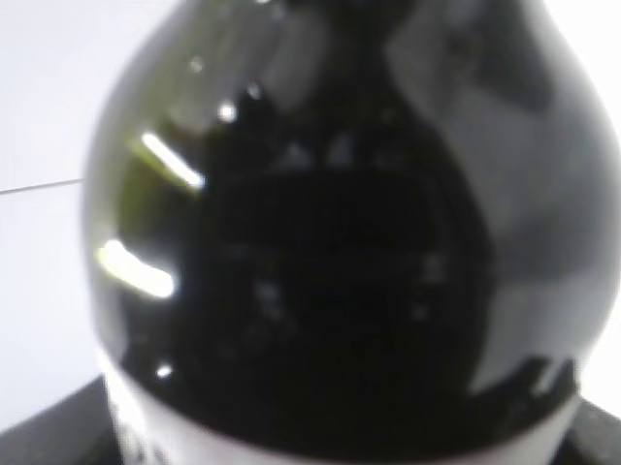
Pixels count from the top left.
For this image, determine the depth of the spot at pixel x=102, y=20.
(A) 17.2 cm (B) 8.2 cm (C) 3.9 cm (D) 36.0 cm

D

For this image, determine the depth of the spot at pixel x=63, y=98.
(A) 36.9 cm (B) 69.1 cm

A

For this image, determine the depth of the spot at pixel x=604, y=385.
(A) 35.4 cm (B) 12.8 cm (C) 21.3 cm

C

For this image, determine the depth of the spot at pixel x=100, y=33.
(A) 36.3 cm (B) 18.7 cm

A

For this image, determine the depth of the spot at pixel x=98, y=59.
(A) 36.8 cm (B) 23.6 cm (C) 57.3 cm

A

